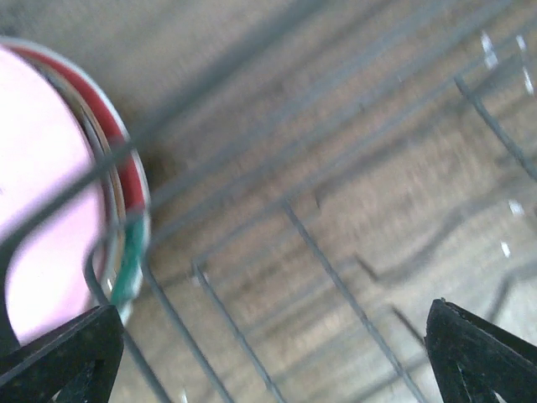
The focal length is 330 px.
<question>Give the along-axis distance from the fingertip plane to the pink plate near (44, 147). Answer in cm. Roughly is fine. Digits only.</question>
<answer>11</answer>
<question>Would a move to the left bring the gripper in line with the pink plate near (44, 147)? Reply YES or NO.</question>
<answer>YES</answer>
